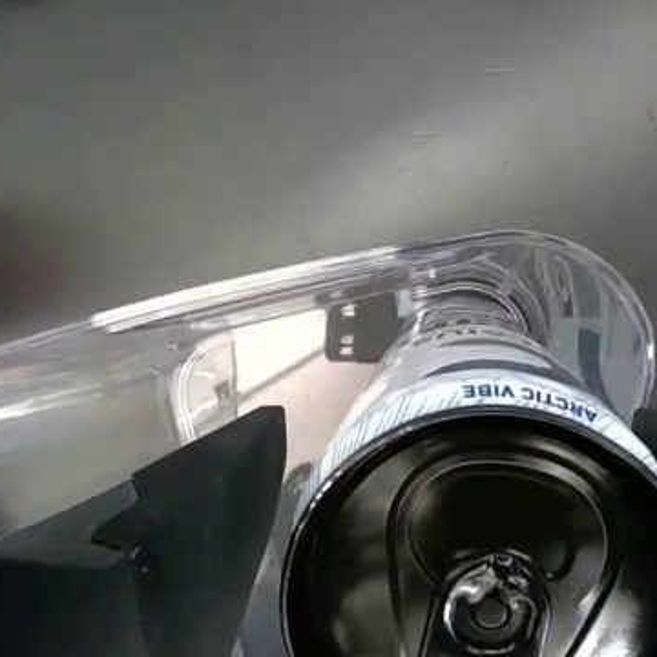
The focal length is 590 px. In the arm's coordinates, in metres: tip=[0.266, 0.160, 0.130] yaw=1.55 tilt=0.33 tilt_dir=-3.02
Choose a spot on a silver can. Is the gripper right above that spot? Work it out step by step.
Silver can: at (499, 530)
Where the gripper would land: (457, 438)
Gap right in the picture ≈ 0.003 m
Gap up in the picture ≈ -0.004 m
Picture right, in the arm's axes = (cos(yaw), sin(yaw)) = (cos(1.55), sin(1.55)) = (0.021, 1.000)
Picture up, in the arm's axes = (-sin(yaw), cos(yaw)) = (-1.000, 0.021)
Move = gap right × picture right + gap up × picture up = 0.003 × (0.021, 1.000) + (-0.004) × (-1.000, 0.021) = (0.004, 0.003) m
Target = tip + move = (0.266, 0.160) + (0.004, 0.003) = (0.270, 0.163) m
Length of the move = √(0.004² + 0.003²) = 0.005 m
Lined up (within 0.02 m)? 0.005 < 0.02, so yes
